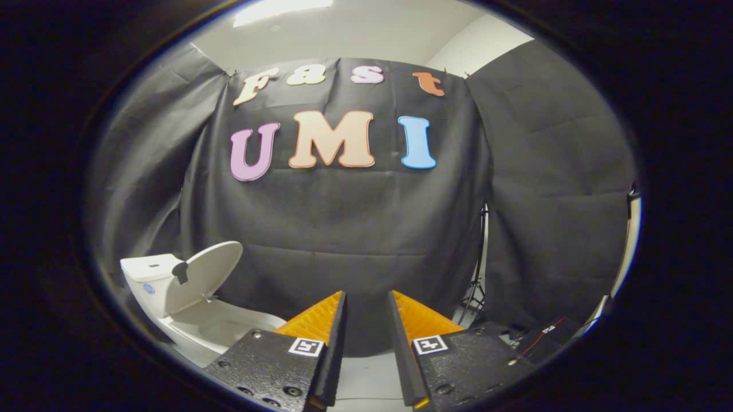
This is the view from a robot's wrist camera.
- camera-to-point x=508, y=256 distance: 0.656 m
- farther one between point x=306, y=250 and point x=374, y=125: Point x=374, y=125
- line length point x=374, y=125 to point x=306, y=250: 0.645 m
- point x=508, y=256 / point x=247, y=127 distance: 1.426 m
- depth reading for point x=426, y=158: 0.719 m
- point x=413, y=212 depth: 0.682 m
- point x=247, y=127 camera range: 0.645 m
- estimated depth of point x=224, y=202: 0.585 m
